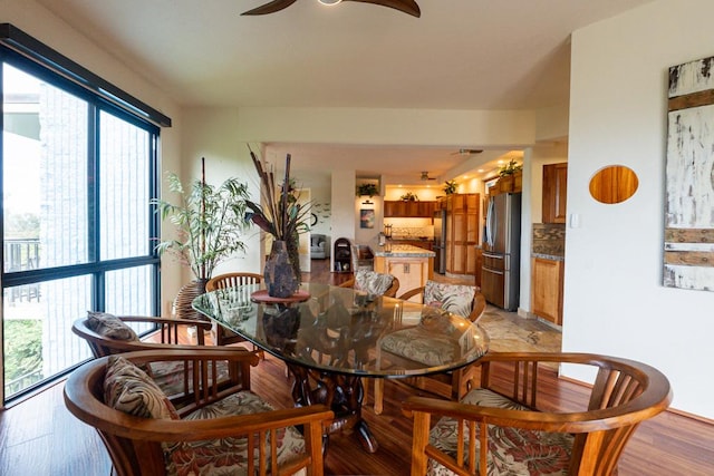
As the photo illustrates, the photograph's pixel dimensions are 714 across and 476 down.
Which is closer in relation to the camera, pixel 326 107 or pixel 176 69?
pixel 176 69

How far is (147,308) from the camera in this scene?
347 cm

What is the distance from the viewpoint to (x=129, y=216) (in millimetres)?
3223

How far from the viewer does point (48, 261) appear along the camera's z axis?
232cm

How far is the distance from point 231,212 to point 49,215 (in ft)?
5.39

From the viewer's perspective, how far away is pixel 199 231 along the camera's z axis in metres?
3.37

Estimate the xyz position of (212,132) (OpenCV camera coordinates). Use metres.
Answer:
(-1.76, -1.29, 3.88)

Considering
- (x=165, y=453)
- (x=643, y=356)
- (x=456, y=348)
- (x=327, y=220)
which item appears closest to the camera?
(x=165, y=453)

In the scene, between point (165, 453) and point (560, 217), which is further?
point (560, 217)

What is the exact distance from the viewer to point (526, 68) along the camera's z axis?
2.88 metres

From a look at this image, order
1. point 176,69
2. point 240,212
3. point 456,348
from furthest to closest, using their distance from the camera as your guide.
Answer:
1. point 240,212
2. point 176,69
3. point 456,348

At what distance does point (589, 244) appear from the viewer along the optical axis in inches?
93.2

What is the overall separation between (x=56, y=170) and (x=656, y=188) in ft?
14.0

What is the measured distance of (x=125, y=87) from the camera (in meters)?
2.93

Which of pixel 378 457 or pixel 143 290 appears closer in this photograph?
pixel 378 457

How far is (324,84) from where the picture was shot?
3.21 m

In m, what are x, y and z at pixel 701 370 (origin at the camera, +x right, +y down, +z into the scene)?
(2.13, 0.82, 1.97)

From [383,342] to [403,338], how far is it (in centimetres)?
10

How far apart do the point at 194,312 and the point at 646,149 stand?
158 inches

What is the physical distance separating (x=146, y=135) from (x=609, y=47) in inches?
167

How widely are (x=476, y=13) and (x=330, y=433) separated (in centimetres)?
271

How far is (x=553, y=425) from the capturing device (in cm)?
78

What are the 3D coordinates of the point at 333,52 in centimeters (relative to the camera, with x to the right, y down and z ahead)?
(-20, -154, 264)
